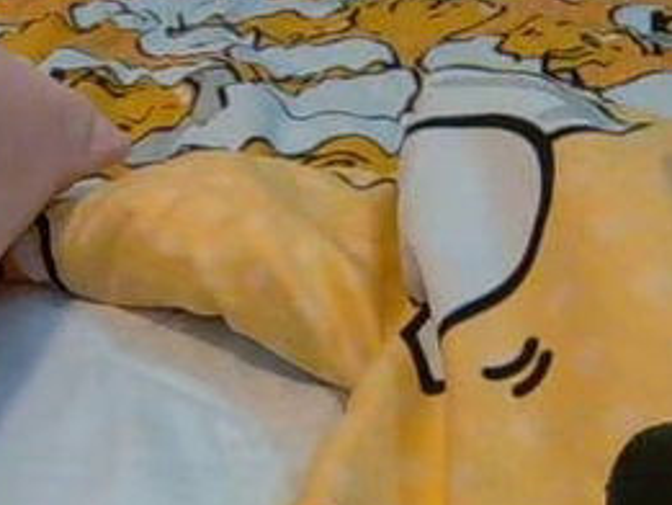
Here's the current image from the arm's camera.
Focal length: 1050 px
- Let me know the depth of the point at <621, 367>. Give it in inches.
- 12.3 inches
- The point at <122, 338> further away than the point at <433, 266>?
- Yes
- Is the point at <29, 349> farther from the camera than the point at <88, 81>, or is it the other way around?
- The point at <88, 81>
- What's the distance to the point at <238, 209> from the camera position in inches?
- 17.9 inches
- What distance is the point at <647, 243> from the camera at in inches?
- 13.2 inches
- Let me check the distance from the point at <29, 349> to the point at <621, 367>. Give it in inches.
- 9.9 inches
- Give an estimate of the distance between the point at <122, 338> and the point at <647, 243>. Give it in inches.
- 8.7 inches
